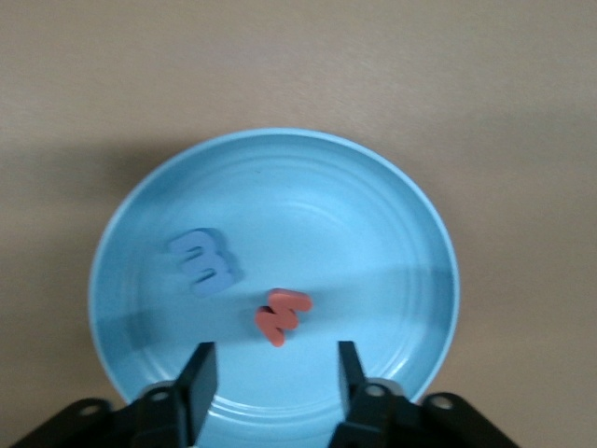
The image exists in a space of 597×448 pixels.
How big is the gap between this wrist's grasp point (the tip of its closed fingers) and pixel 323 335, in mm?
60

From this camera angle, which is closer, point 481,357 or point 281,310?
point 281,310

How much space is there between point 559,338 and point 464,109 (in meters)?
0.170

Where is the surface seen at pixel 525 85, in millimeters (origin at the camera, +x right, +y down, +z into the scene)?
(126, -79, 200)

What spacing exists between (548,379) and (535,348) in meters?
0.028

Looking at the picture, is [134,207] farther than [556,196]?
No

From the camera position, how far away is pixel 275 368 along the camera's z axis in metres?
0.220

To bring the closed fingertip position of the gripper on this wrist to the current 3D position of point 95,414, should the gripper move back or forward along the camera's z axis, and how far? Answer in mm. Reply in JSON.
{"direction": "back", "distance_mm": 62}

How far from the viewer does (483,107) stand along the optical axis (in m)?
0.201

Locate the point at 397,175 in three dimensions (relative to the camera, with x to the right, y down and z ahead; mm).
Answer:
(49, -26, 182)

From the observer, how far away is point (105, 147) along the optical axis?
0.187 metres

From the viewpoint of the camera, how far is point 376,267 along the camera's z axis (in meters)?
0.211

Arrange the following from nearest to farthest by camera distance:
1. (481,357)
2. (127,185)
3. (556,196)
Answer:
(127,185)
(556,196)
(481,357)

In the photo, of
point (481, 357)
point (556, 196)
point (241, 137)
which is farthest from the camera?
point (481, 357)

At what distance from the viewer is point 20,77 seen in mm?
176

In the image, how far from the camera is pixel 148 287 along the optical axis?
0.199m

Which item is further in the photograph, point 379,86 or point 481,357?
point 481,357

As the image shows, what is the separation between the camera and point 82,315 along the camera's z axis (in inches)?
8.17

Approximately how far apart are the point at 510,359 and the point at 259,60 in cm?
24.8

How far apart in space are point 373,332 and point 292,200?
96 millimetres

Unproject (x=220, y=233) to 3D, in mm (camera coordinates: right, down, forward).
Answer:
(-44, 5, 199)

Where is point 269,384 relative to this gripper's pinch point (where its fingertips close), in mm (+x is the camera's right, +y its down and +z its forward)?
(-9, 38, 58)

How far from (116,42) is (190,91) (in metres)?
0.042

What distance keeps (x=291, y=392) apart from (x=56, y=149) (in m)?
0.192

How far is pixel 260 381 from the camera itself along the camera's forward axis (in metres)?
0.221

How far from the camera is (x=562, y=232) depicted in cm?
22.4

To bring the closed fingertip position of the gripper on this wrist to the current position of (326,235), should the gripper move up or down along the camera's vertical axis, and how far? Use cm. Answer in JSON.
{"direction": "up", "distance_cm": 5.4}
